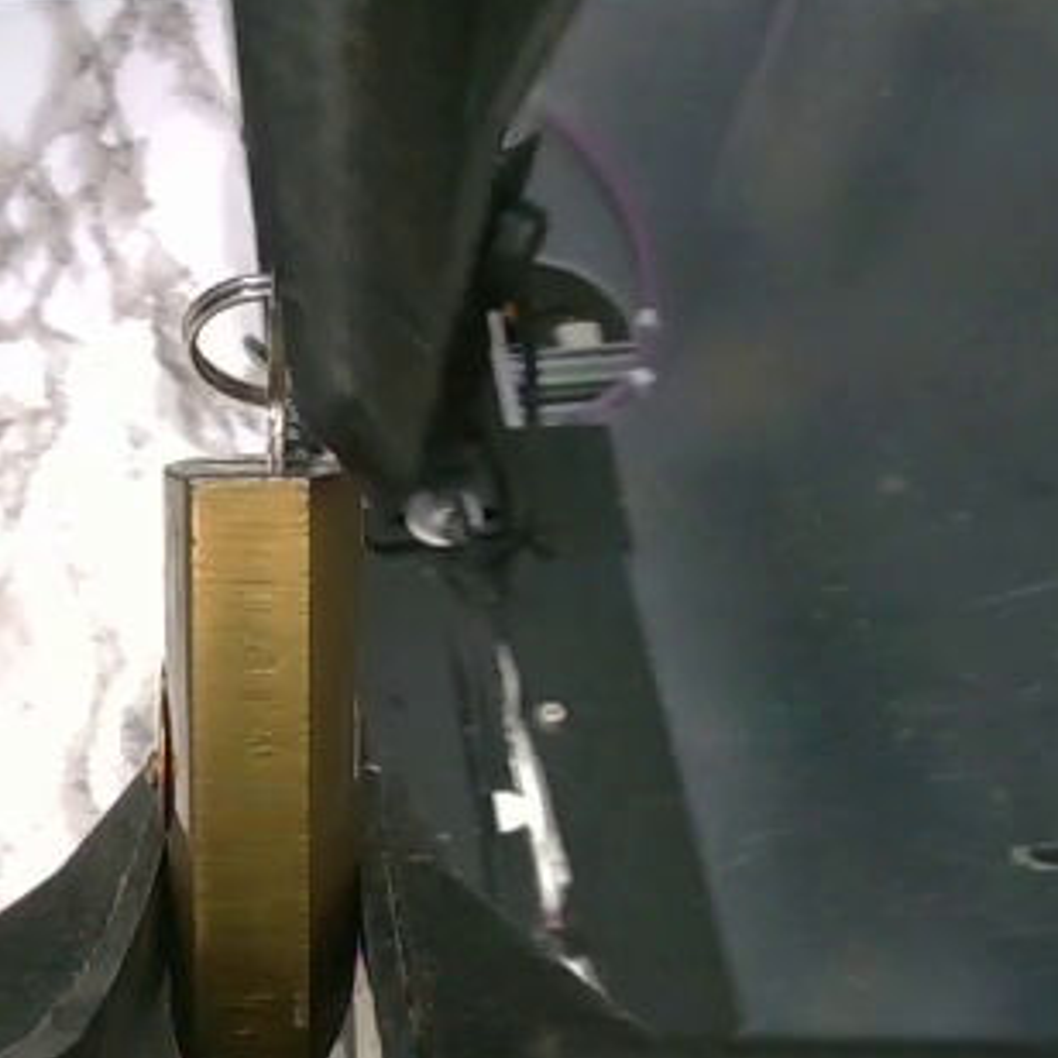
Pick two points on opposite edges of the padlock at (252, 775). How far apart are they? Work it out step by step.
Actual size ≈ 1.4 cm
Opposite edges: (162, 774), (354, 777)
Size in pixels = √((354 - 162)² + (777 - 774)²) = 192 px
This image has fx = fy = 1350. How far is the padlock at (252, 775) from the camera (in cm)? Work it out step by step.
Depth = focal length · actual size / size in pixels = 1350 · 1.4 / 192 = 9.8 cm
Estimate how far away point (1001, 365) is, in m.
0.62
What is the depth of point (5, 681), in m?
0.54
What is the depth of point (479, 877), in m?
0.51
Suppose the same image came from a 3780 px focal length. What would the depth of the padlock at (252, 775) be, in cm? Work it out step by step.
Depth = focal length · actual size / size in pixels = 3780 · 1.4 / 192 = 27.6 cm
